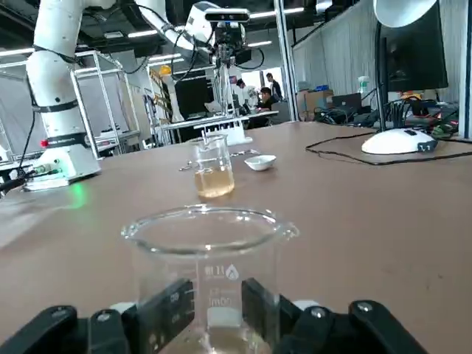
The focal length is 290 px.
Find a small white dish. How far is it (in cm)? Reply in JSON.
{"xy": [261, 162], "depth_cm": 63.2}
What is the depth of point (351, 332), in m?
0.090
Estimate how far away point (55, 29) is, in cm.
85.2
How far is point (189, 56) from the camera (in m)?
1.024
